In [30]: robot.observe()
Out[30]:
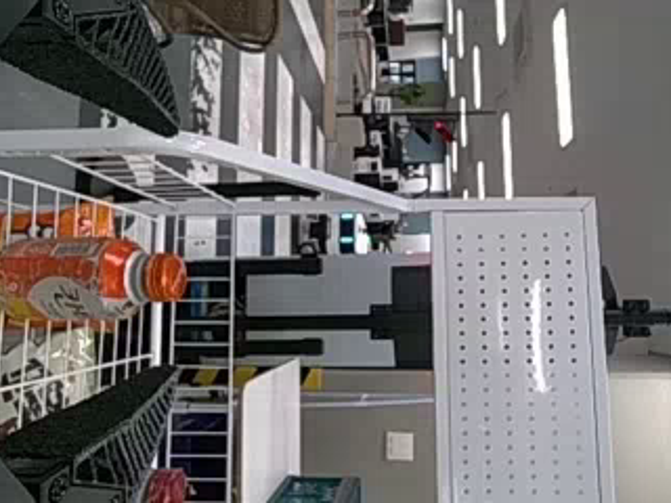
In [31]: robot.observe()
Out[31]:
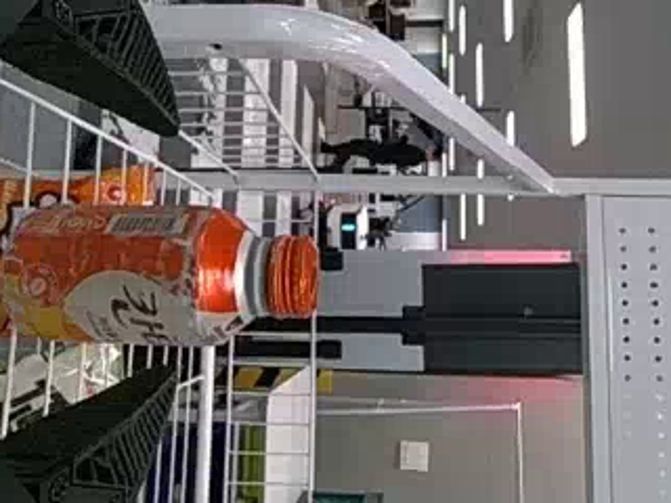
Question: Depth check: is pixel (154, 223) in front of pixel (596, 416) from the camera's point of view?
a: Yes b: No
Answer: a

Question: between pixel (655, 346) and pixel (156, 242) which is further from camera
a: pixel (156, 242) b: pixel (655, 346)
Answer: b

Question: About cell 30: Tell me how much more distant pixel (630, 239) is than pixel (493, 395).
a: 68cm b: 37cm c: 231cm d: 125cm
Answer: c

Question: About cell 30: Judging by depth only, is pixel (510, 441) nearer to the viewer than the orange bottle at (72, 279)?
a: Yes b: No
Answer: b

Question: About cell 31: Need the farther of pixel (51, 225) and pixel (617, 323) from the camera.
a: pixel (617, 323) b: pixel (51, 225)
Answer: a

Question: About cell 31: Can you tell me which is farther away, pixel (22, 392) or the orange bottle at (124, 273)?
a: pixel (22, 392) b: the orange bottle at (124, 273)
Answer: a

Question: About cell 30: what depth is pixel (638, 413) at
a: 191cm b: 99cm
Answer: a

